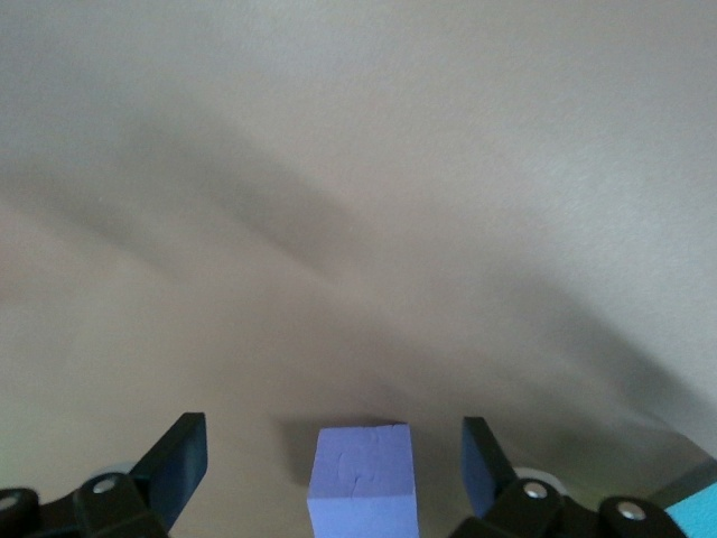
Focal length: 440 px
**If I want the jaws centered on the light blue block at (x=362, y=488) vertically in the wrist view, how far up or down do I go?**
6.8 centimetres down

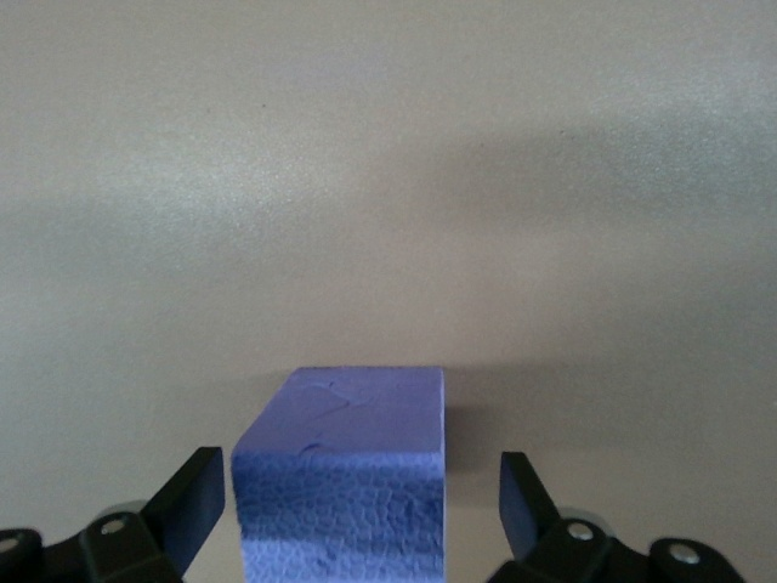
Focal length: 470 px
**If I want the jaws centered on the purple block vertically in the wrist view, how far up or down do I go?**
2.2 centimetres up

